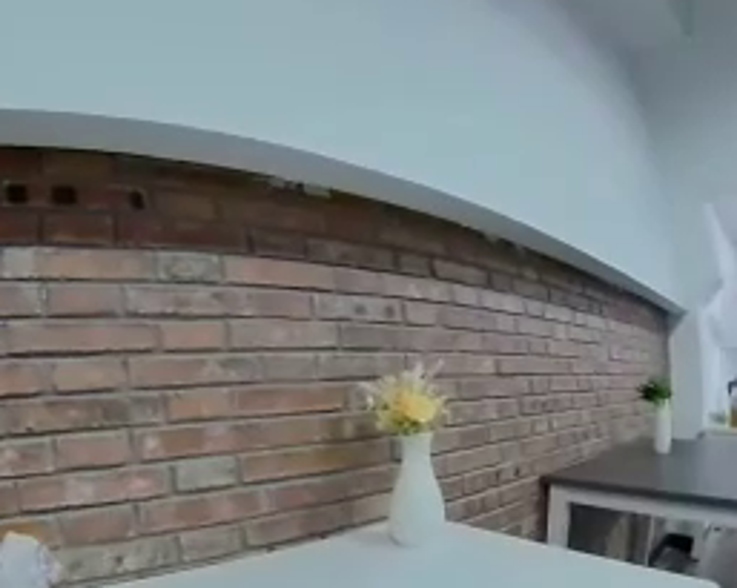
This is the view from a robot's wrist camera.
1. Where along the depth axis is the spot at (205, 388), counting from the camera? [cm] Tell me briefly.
It's about 67.4 cm away.
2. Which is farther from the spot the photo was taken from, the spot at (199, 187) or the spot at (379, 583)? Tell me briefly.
The spot at (199, 187) lies farther out.
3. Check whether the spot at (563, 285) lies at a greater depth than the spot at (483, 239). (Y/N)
Y.
